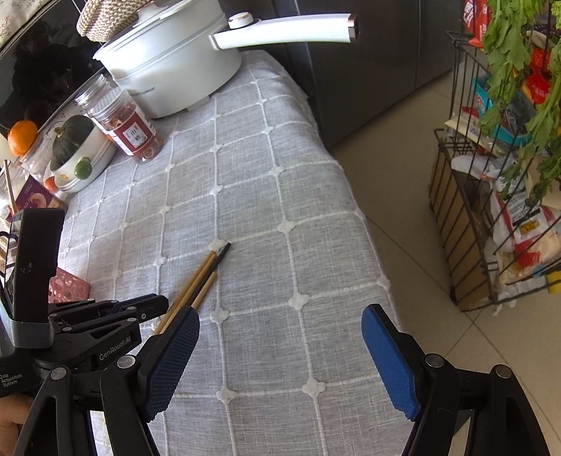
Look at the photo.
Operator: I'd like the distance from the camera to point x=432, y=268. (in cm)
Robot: Around 47.9 cm.
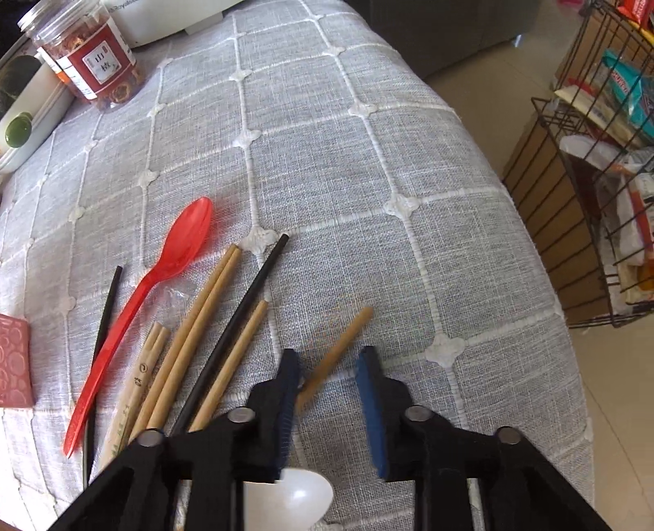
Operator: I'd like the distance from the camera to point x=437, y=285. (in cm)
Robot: Around 13.1 cm.
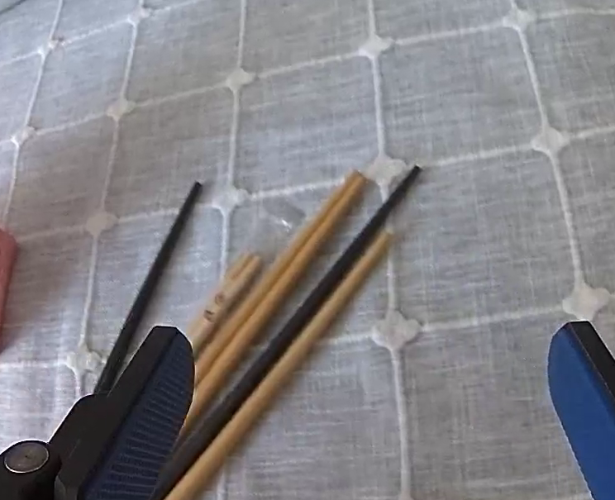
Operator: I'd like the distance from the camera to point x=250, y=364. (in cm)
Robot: Around 24.4 cm.
